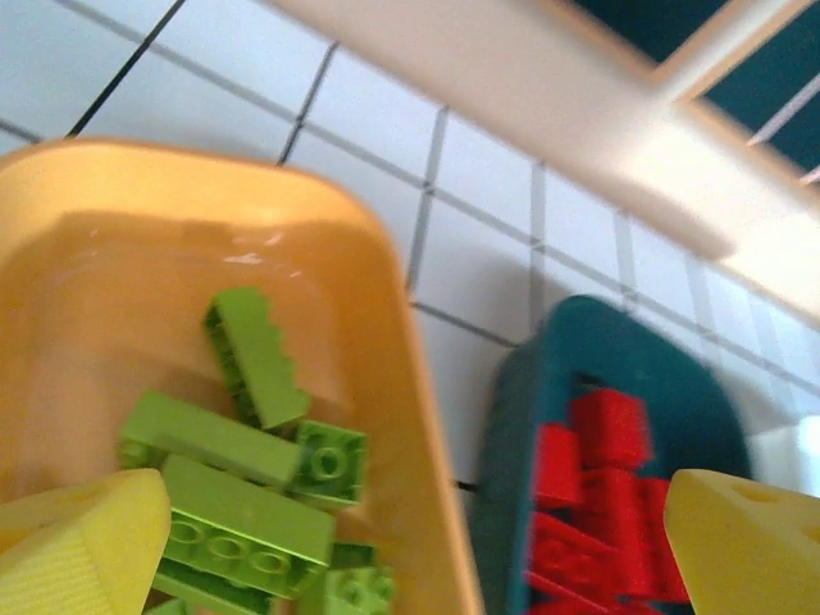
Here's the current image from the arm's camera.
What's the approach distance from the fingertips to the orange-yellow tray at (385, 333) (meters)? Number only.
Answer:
0.137
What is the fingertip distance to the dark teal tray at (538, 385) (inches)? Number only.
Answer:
6.3
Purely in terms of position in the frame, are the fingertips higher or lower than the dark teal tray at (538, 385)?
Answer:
lower
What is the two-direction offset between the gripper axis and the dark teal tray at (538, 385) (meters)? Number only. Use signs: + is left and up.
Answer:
-0.060, -0.067
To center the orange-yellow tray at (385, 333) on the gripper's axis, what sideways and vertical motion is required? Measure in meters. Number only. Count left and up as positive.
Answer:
+0.013, -0.042
